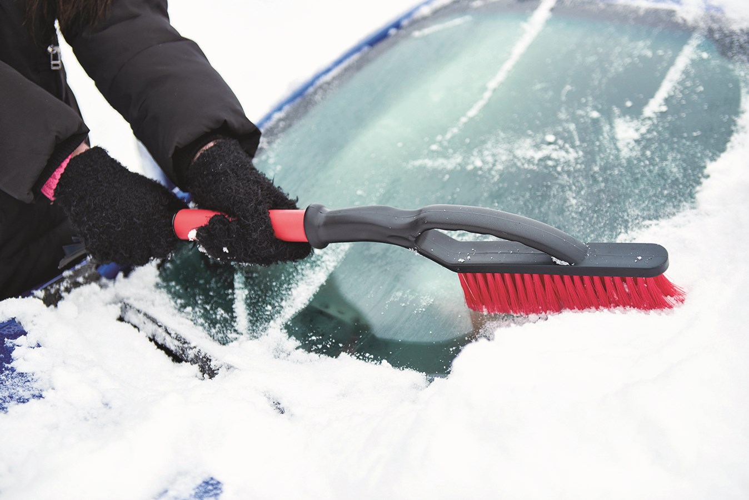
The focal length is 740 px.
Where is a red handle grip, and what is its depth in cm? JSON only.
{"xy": [277, 219], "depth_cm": 77.1}
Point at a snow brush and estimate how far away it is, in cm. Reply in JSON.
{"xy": [496, 263], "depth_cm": 73.7}
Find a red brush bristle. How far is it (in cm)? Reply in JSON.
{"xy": [565, 293], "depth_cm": 74.1}
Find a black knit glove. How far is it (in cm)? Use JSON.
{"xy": [118, 209], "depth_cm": 75.7}
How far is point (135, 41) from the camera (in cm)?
82.7
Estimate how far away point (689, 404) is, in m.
0.588
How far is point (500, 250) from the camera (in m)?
0.748
